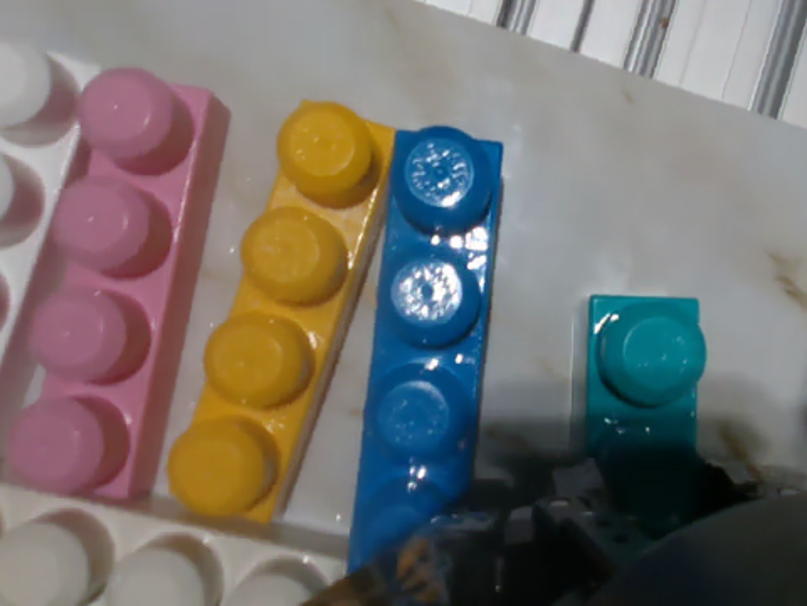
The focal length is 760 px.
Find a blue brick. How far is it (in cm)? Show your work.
Position in the image: (424, 394)
Edges: (374, 345), (483, 356)
Apparent span = √((483 − 374)² + (356 − 345)²) = 110 px
Real span ≈ 3.0 cm
Depth = focal length × real span ÷ apparent span = 760 × 3.0 ÷ 110 = 20.7 cm
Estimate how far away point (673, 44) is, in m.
0.26
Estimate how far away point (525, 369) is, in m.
0.25
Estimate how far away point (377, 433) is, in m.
0.19
